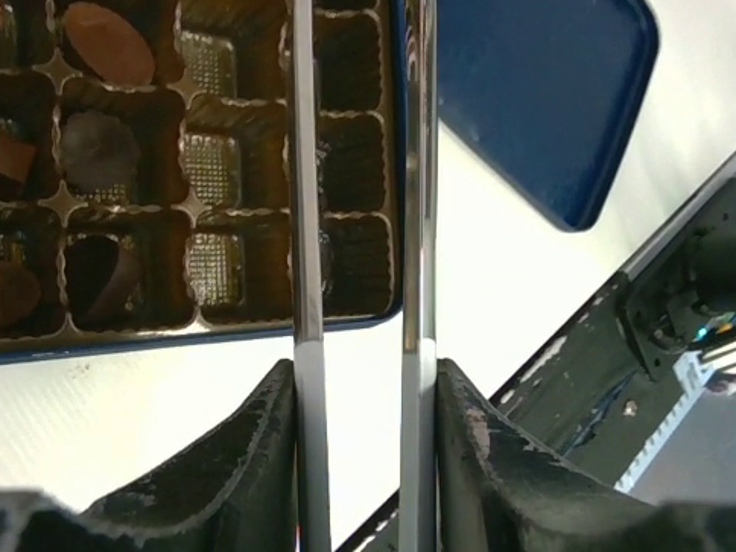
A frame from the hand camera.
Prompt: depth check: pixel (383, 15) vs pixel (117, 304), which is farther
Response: pixel (383, 15)

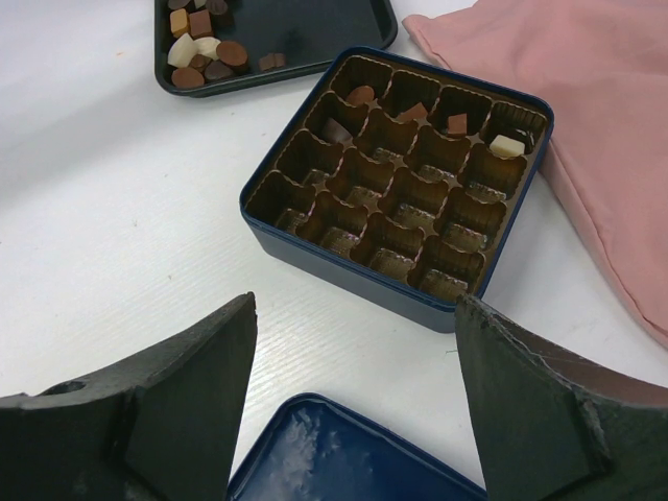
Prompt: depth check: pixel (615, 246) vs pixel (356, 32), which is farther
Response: pixel (356, 32)

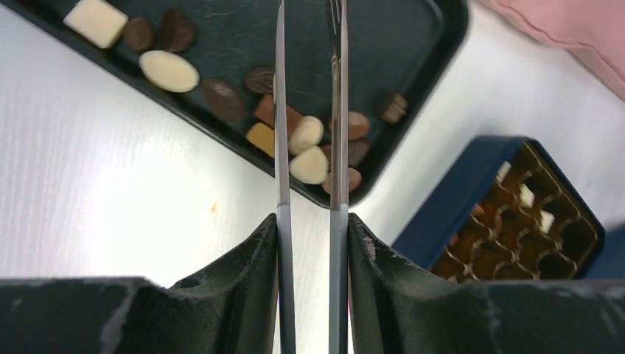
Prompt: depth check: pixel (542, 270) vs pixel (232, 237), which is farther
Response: pixel (542, 270)

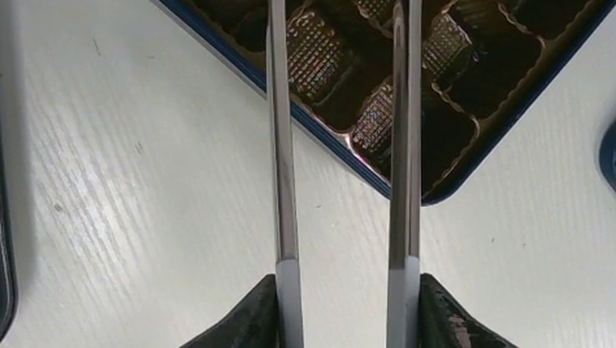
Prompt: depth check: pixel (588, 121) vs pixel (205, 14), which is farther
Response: pixel (588, 121)

